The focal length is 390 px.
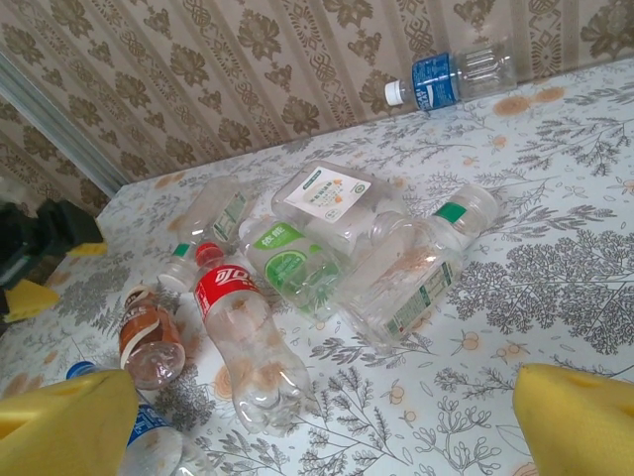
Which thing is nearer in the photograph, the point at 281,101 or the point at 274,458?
the point at 274,458

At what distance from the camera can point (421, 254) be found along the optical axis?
30.2cm

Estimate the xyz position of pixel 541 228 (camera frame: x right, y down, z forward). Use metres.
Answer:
(0.192, -0.008, 0.332)

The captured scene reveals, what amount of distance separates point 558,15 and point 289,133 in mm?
407

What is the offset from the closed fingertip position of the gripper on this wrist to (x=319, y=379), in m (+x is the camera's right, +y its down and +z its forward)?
(-0.002, 0.084, 0.235)

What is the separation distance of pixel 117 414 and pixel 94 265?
0.650 meters

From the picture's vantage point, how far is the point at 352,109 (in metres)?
0.606

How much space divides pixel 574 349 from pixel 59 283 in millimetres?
737

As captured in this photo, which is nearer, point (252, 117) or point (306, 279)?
point (306, 279)

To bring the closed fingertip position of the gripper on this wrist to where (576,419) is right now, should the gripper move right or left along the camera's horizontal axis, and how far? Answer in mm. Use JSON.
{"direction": "right", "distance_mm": 47}

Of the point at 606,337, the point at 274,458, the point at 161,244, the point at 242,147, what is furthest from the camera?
the point at 242,147

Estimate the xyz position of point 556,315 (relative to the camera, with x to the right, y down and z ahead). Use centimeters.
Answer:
(17.2, 5.7, 28.0)

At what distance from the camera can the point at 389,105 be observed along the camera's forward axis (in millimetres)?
583

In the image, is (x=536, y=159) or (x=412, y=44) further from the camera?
(x=412, y=44)

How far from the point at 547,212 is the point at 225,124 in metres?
0.541

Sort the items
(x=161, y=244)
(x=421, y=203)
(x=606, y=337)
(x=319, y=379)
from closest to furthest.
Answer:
(x=606, y=337) → (x=319, y=379) → (x=421, y=203) → (x=161, y=244)

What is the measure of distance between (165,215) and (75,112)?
0.324 metres

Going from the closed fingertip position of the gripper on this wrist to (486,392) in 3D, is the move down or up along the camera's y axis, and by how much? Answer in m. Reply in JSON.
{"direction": "down", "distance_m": 0.071}

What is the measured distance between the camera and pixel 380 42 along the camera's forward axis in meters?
0.517

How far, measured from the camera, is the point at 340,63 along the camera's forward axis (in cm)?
55.5

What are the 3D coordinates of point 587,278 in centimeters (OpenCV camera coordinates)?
(20.2, 3.0, 28.8)

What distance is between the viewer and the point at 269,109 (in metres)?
0.644

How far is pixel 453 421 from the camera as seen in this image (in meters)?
0.262

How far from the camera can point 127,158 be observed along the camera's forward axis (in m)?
0.826

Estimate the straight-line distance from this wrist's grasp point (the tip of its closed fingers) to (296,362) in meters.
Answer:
0.222

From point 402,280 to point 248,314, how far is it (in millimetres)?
142

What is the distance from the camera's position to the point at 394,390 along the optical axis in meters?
0.294
